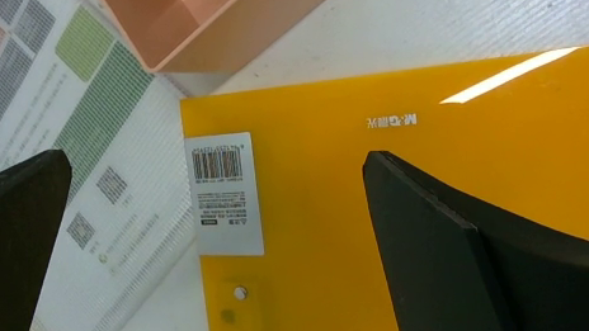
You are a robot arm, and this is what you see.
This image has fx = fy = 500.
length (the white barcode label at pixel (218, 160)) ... 6.8 cm
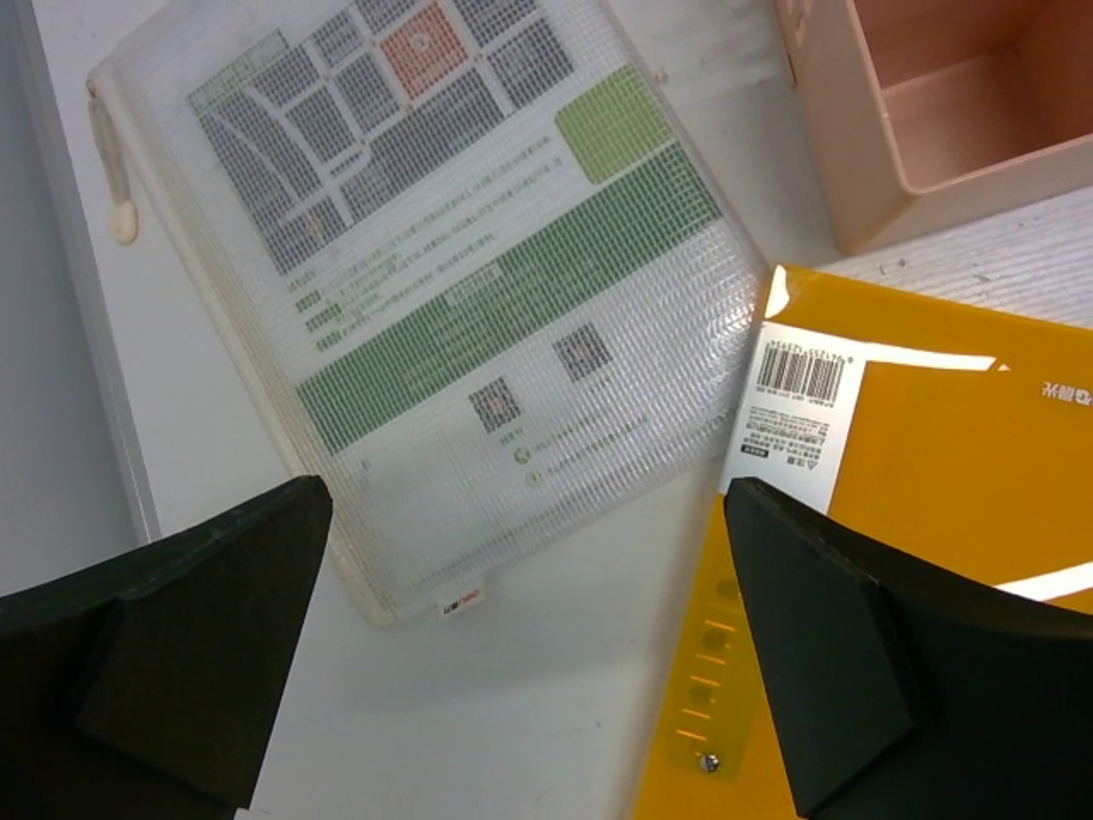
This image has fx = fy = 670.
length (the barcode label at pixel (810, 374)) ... 3.0 cm
